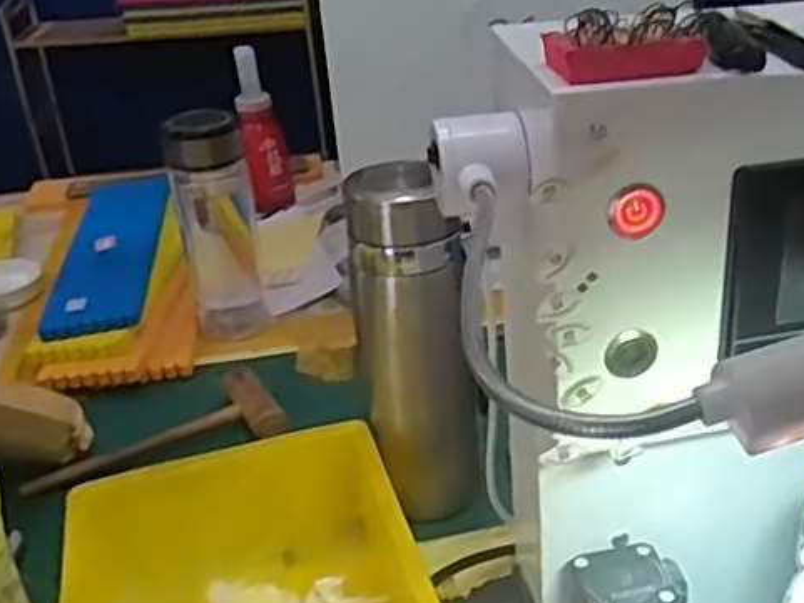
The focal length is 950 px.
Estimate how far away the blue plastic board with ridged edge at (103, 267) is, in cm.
95.2
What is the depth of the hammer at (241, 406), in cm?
71.8
